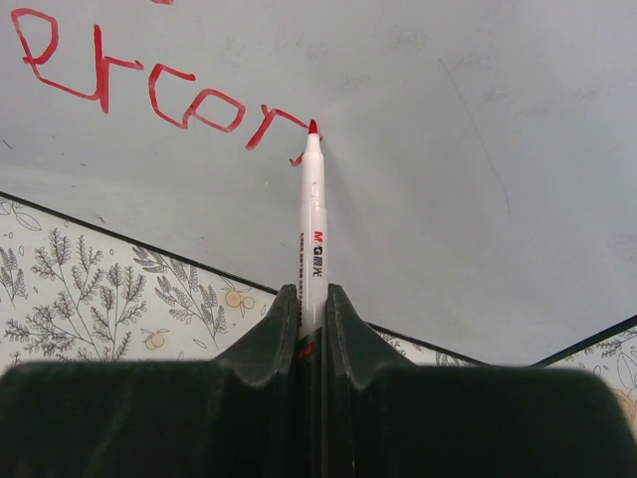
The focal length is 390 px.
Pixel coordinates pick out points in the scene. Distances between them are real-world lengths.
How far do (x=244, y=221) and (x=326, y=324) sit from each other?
0.119m

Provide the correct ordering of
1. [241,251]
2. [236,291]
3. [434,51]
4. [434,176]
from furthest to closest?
[236,291] > [241,251] > [434,176] > [434,51]

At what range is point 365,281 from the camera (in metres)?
0.218

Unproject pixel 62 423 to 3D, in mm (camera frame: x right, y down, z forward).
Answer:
(-19, 14, 29)

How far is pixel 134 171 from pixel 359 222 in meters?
0.118

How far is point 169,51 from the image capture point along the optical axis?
0.136m

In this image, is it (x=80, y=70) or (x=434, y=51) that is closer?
(x=434, y=51)

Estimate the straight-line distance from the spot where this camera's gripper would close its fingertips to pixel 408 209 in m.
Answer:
0.055

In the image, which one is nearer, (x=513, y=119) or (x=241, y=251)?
(x=513, y=119)

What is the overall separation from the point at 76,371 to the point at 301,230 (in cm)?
9.8

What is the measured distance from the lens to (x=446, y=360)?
26.5cm

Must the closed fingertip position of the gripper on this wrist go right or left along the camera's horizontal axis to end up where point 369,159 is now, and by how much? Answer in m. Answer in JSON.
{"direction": "right", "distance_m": 0.021}

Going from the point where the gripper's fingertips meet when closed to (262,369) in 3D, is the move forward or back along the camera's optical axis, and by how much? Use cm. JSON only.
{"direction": "back", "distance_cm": 8.0}

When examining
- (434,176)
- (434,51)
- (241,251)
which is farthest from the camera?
(241,251)

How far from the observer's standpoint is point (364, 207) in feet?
0.562

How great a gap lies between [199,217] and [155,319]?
0.096 m

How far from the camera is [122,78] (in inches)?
6.01

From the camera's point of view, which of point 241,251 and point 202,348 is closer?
point 241,251

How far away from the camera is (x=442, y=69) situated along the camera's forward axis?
115 mm

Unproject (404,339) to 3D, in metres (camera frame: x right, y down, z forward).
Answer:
(0.058, 0.065, 0.265)

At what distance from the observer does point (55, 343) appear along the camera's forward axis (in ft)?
0.884

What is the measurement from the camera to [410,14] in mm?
106

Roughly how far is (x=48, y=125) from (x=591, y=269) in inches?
10.35

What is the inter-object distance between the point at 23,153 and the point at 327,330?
0.720ft

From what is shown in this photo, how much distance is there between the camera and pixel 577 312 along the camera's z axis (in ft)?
0.642

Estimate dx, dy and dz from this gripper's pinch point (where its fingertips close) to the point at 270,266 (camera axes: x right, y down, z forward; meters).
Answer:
(-0.028, -0.005, 0.087)

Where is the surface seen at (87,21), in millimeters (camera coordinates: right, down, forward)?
(-82, -79, 137)
